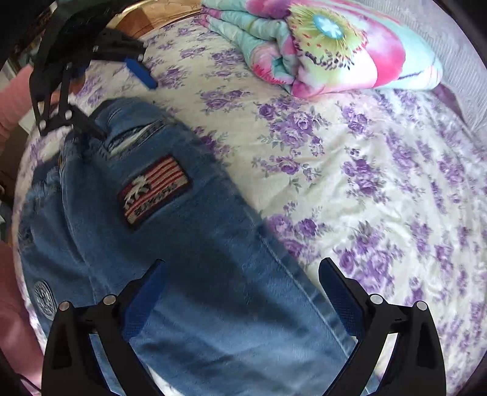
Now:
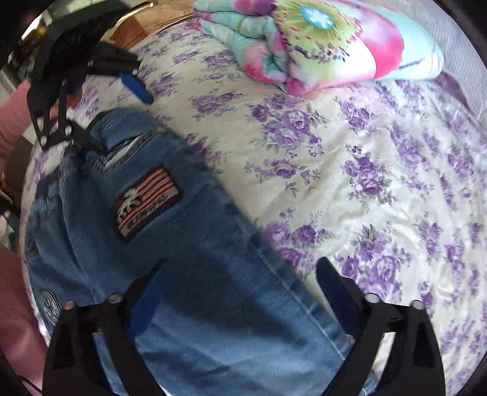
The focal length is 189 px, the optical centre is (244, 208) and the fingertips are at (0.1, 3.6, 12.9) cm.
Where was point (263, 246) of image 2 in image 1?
[268, 237]
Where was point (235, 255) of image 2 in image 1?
[242, 244]
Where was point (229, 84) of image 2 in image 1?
[236, 82]
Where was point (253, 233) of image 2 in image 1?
[259, 224]
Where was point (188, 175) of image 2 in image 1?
[197, 166]
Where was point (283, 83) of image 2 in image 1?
[289, 85]
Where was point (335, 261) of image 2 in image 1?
[333, 253]
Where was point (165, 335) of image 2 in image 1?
[168, 323]
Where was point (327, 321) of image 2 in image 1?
[327, 309]
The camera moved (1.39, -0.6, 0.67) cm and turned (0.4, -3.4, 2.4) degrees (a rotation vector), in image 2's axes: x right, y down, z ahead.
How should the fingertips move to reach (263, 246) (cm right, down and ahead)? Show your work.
In image 1: (268, 237)
Lens distortion: small
With the camera's turn undone = (268, 237) rotated by (-0.4, 3.4, -2.4) degrees = (281, 237)
Disparity in x = 281 - 263 = 18 px
Pixels from centre = 281 - 244 = 37 px
Depth = (focal length · move right - pixels from centre · move ahead) / disparity = (189 · 1.39 - 37 · 0.67) / 18 = (262.71 - 24.79) / 18 = 237.92 / 18 = 13.2 cm
Right of the camera = (x - centre x) · depth / focal length = (263 - 244) · 13.2 / 189 = 1.3 cm
Down from the camera = (y - centre y) · depth / focal length = (246 - 208) · 13.2 / 189 = 2.7 cm
Offset = (right, down, depth) - fingertips = (1.3, 2.7, 13.2) - (0.1, 3.6, 12.9) = (1.2, -0.9, 0.3) cm
Would the fingertips close on that exact spot? maybe
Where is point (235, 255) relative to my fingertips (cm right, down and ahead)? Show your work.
In image 1: (242, 244)
Lens distortion: small
With the camera's turn undone = (242, 244) rotated by (-0.4, 3.4, -2.4) degrees = (255, 245)
Disparity in x = 255 - 235 = 20 px
Pixels from centre = 255 - 244 = 11 px
Depth = (focal length · move right - pixels from centre · move ahead) / disparity = (189 · 1.39 - 11 · 0.67) / 20 = (262.71 - 7.37) / 20 = 255.34 / 20 = 12.8 cm
Right of the camera = (x - centre x) · depth / focal length = (235 - 244) · 12.8 / 189 = -0.6 cm
Down from the camera = (y - centre y) · depth / focal length = (255 - 208) · 12.8 / 189 = 3.2 cm
Offset = (right, down, depth) - fingertips = (-0.6, 3.2, 12.8) - (0.1, 3.6, 12.9) = (-0.7, -0.4, -0.1) cm
Would the fingertips close on that exact spot? yes
